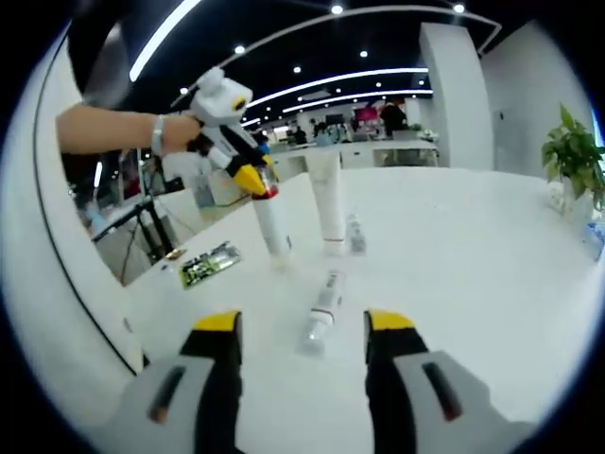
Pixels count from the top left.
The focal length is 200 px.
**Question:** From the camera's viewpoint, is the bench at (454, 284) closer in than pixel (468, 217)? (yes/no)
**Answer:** Yes

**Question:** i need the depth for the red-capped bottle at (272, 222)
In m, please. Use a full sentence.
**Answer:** The image puts the red-capped bottle at (272, 222) at a depth of 0.30 m.

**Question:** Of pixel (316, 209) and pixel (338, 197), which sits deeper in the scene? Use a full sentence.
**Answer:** From the camera's viewpoint, the farther of pixel (316, 209) and pixel (338, 197) is pixel (316, 209).

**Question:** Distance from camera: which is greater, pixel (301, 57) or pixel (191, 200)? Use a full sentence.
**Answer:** Looking at pixel (301, 57) and pixel (191, 200), the one further back is pixel (301, 57).

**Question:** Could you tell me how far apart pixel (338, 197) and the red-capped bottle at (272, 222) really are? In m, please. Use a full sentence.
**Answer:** Between pixel (338, 197) and the red-capped bottle at (272, 222), the distance is 0.11 m.

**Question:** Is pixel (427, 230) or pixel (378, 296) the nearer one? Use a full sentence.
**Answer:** Measured from the camera, the closer of pixel (427, 230) and pixel (378, 296) is pixel (378, 296).

